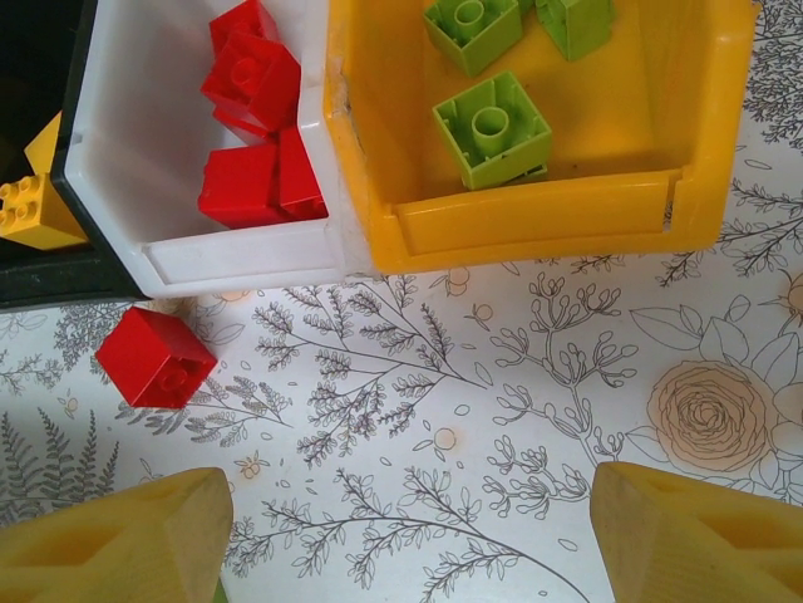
Query: If this image were displayed normally, would the part of the white bin at (x=146, y=132) show up on the right or left half?
Result: Left.
Query: Panning a tight window horizontally from the lime green lego at (x=472, y=32) toward the red lego at (x=157, y=363): is that a pan to the left or right?
Result: Left.
